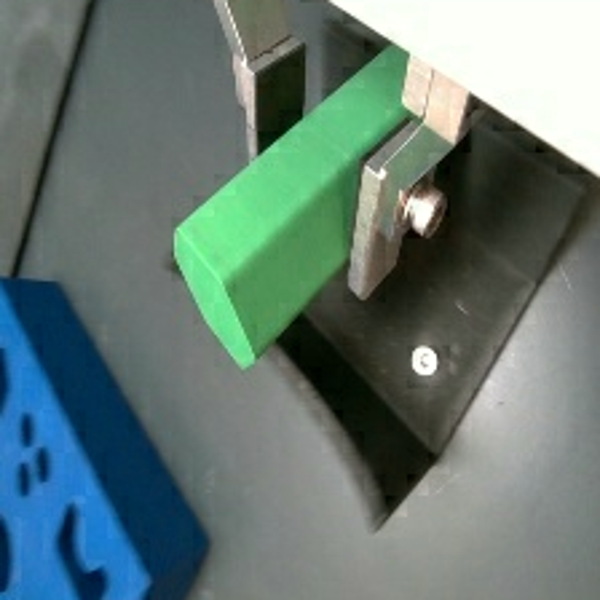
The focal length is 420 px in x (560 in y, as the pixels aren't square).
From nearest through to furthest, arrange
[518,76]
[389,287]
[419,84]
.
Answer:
[518,76] → [419,84] → [389,287]

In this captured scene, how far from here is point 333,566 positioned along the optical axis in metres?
0.221

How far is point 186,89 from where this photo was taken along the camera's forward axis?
0.290 metres

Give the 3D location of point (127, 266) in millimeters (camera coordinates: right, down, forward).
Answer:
(-131, -19, 316)

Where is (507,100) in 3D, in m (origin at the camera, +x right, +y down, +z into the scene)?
(0.034, -0.025, 0.070)

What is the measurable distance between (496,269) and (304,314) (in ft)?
0.311

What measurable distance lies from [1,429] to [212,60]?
258 mm

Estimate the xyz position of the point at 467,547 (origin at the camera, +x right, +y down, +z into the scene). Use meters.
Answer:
(0.075, 0.084, 0.188)

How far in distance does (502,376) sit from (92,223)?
0.311 metres

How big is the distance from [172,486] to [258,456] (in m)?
0.072

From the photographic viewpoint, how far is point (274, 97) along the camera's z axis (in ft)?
0.483

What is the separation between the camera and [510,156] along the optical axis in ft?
0.504

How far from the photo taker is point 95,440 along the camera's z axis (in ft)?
0.879

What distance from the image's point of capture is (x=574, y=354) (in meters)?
0.171

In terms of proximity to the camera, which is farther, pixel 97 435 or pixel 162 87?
pixel 162 87

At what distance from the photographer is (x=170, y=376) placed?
11.36 inches

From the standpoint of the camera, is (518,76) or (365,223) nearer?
(518,76)

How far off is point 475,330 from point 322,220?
8.9cm

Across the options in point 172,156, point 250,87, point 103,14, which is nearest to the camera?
point 250,87

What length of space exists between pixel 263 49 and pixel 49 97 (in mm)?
307

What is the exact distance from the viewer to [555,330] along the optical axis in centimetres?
17.4

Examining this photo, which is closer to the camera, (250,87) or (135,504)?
(250,87)

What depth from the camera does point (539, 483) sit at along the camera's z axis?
0.574ft
